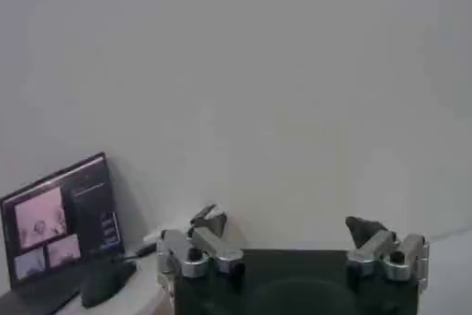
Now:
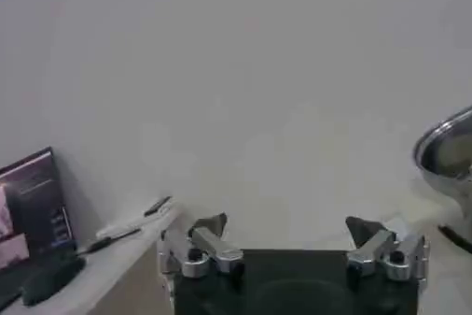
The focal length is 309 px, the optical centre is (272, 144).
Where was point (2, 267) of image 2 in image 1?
[55, 266]
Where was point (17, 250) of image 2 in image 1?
[69, 250]
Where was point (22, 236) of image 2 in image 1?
[75, 236]
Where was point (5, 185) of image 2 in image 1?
[61, 186]
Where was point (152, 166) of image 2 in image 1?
[199, 174]
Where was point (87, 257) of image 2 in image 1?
[137, 262]
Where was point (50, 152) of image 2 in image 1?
[103, 157]
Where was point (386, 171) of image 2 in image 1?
[443, 189]
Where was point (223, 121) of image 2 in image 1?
[271, 131]
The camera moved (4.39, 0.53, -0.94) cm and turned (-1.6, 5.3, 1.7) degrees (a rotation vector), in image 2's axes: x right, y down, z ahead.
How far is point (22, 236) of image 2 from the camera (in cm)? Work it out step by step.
Match in image 1: (75, 236)
Lens distortion: small
Corrected for the turn = (75, 236) rotated by (1.6, -5.3, -1.7) degrees = (37, 239)
Parallax in x = 37 - 22 = 15 px
Pixels from centre = 37 - 272 = -235 px
Depth = (focal length · move right - pixels from centre · move ahead) / parallax = (309 · 4.39 - (-235) · (-0.94)) / 15 = (1356.51 - 220.9) / 15 = 1135.61 / 15 = 75.7 cm
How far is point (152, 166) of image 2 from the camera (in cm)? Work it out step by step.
Match in image 1: (199, 174)
Lens distortion: small
Corrected for the turn = (199, 174) rotated by (1.6, -5.3, -1.7) degrees = (169, 169)
Parallax in x = 169 - 152 = 17 px
Pixels from centre = 169 - 272 = -103 px
Depth = (focal length · move right - pixels from centre · move ahead) / parallax = (309 · 4.39 - (-103) · (-0.94)) / 17 = (1356.51 - 96.82) / 17 = 1259.69 / 17 = 74.1 cm
